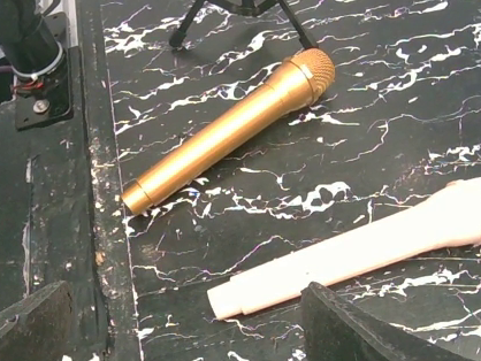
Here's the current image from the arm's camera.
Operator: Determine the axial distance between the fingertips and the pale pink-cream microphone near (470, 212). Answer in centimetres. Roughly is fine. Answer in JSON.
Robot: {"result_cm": 14}
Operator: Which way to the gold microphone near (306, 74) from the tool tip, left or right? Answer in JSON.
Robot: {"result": "right"}
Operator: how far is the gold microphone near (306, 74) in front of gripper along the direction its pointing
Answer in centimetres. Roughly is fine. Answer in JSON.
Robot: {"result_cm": 29}
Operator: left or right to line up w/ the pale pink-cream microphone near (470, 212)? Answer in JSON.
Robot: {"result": "right"}
